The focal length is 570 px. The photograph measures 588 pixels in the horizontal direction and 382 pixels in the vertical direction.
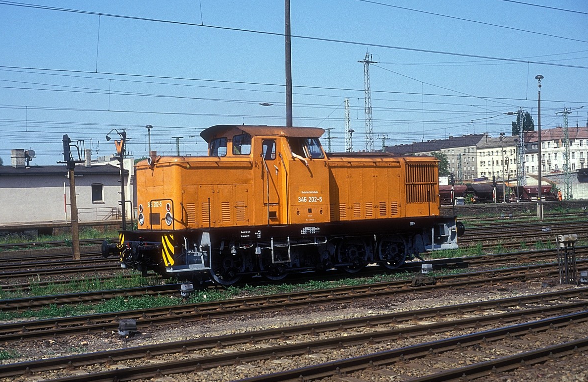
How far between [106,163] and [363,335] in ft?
147

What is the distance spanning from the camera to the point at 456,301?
11.4m

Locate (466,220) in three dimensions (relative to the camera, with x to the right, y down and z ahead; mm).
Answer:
(11727, 1983, 38653)

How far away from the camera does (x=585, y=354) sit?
24.5 ft

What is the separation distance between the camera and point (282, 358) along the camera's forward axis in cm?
753

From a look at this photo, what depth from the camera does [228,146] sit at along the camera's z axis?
13344 millimetres

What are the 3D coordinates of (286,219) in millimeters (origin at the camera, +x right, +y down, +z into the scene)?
(-173, 658, 13274)

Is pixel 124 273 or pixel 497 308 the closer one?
pixel 497 308

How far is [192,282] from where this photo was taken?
13479 mm

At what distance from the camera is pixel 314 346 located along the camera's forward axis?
25.7 feet

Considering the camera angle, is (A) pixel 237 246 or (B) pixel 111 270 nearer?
(A) pixel 237 246

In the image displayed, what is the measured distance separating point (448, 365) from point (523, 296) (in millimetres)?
4980

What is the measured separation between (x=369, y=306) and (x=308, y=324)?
244 centimetres

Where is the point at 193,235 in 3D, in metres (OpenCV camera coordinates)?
(-2.19, 0.97, 12.41)

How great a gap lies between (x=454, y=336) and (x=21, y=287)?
10406 mm

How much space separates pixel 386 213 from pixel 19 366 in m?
10.1

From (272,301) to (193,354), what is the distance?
3858mm

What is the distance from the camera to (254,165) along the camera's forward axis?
1305cm

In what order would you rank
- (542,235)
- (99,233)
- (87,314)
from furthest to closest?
1. (99,233)
2. (542,235)
3. (87,314)

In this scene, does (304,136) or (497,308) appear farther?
(304,136)

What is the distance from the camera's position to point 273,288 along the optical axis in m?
13.0

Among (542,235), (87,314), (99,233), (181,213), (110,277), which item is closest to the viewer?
(87,314)

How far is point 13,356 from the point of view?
25.8 feet
